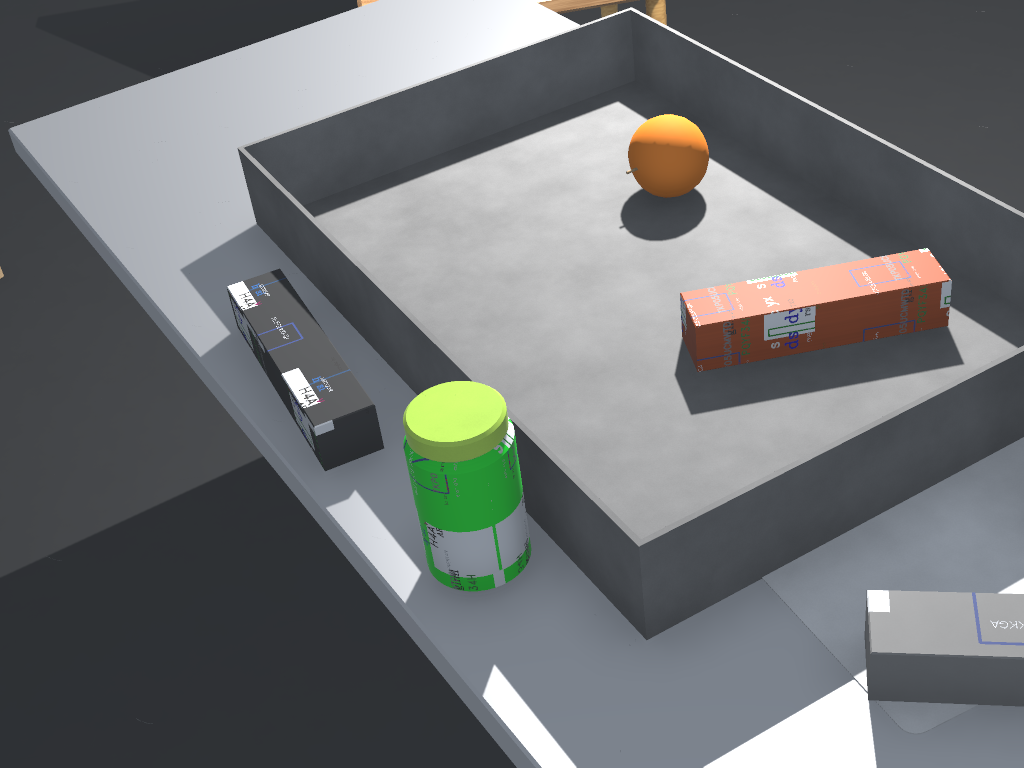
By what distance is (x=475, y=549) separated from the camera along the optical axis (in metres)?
0.861

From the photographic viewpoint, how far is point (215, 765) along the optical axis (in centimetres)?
159.1

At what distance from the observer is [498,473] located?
83.6 centimetres

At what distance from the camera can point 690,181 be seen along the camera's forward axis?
3.921 ft

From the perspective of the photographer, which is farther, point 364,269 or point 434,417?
point 364,269

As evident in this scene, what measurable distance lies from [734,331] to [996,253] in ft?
0.673

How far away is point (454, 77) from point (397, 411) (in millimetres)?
392

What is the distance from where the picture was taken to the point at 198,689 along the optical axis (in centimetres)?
168.1

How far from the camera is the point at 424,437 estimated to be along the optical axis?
823 mm

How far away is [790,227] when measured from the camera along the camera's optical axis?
116.9 cm

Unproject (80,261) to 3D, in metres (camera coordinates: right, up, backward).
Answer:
(-0.733, 0.208, -2.482)

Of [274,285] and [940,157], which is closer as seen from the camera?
[274,285]

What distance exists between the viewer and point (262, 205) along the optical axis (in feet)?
4.043

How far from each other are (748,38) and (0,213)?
1459mm

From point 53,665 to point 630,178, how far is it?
954mm

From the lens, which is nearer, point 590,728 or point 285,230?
point 590,728

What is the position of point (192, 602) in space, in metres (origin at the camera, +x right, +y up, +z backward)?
(-0.393, -0.269, -1.796)
